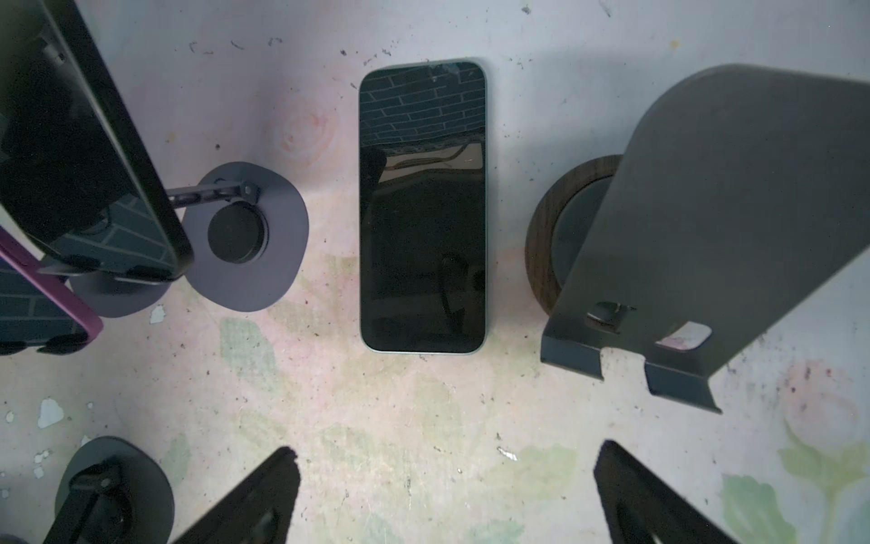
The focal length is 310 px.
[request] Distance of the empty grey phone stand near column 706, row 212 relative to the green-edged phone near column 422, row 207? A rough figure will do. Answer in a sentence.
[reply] The distance is about 12 centimeters.
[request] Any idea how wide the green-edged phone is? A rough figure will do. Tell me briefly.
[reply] Around 7 centimeters across.
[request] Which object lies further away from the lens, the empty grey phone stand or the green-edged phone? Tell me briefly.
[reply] The green-edged phone, I'd say.
